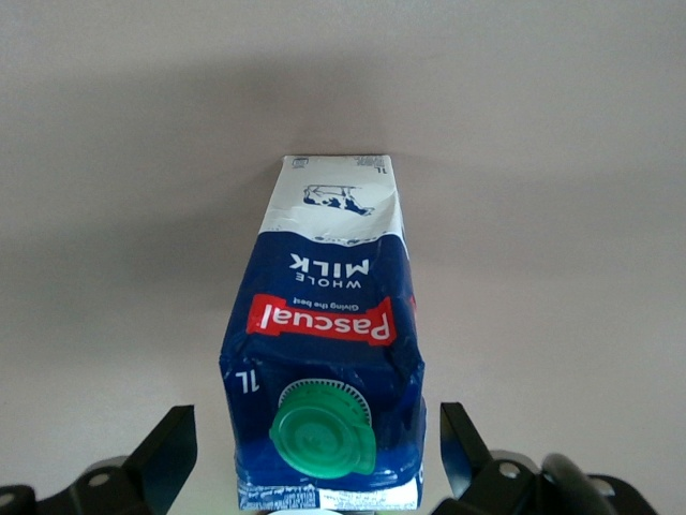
| point (389, 318) depth from viewpoint (cm) | 15 |
| point (352, 435) depth from viewpoint (cm) | 13 |
| point (98, 487) depth from viewpoint (cm) | 10 |
| point (557, 373) depth from viewpoint (cm) | 40 |
| point (388, 332) depth from viewpoint (cm) | 14 |
| point (189, 294) depth from viewpoint (cm) | 35 |
| depth at point (587, 230) (cm) | 32 |
| d(point (189, 294), point (557, 373)) (cm) | 35 |
